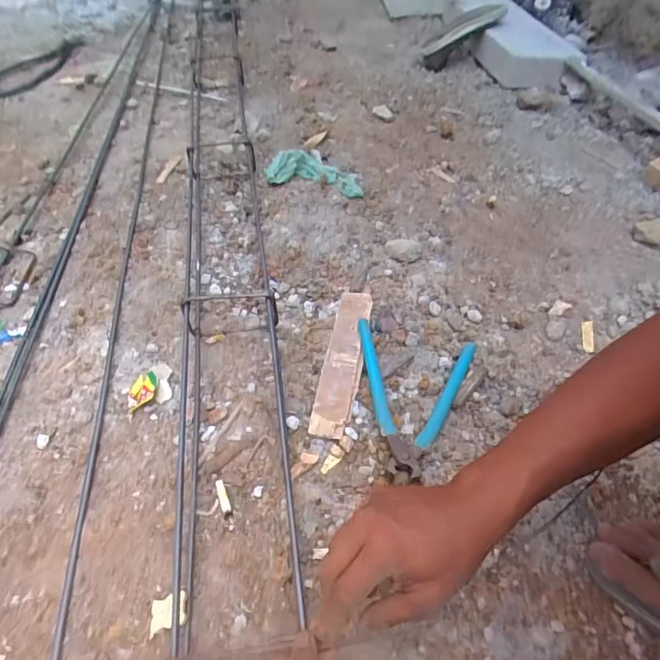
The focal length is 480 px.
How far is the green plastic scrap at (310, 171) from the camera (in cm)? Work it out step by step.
Endpoints: (265, 171), (362, 188)
Real span ≈ 18.6 cm
Span in pixels = √((362 - 265)² + (188 - 171)²) = 98 px
Distance = focal length · real span / span in pixels = 480 · 18.6 / 98 = 91.1 cm
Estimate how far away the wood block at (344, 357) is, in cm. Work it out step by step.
Endpoints: (359, 293), (326, 439)
Real span ≈ 19.3 cm
Span in pixels = √((359 - 326)² + (439 - 293)²) = 150 px
Distance = focal length · real span / span in pixels = 480 · 19.3 / 150 = 61.8 cm
